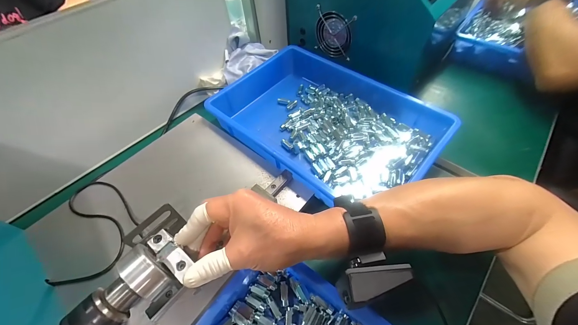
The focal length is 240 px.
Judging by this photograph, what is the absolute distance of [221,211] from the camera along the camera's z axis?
0.776 feet

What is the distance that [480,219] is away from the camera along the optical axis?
233 mm

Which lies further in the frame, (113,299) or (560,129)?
(560,129)

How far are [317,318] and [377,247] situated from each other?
115mm

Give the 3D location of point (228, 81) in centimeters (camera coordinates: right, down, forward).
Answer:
(-12.7, -17.1, 51.0)

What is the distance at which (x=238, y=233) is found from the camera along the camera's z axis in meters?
0.23

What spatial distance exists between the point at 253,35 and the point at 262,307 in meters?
0.54

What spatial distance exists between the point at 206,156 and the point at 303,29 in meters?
0.35

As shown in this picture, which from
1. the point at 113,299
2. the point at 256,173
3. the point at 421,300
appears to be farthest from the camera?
the point at 256,173

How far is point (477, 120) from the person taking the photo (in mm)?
570

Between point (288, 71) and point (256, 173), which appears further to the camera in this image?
point (288, 71)

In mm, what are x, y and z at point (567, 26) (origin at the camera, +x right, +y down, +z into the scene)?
(521, -254, 455)

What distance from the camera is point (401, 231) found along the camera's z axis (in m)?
0.24

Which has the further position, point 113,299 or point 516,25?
point 516,25

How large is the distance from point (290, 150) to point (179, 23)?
12.16 inches

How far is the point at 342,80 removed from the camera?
1.609 feet

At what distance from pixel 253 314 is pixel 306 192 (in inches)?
6.68

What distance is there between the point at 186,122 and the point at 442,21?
2.038 ft

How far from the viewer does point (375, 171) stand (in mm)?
400

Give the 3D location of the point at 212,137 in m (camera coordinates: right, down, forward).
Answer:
(-0.138, -0.046, 0.438)

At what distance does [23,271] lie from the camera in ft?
1.15

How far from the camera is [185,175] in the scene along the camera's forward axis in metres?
0.39

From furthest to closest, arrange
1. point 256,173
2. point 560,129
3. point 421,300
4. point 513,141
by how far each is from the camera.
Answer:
point 560,129
point 513,141
point 256,173
point 421,300
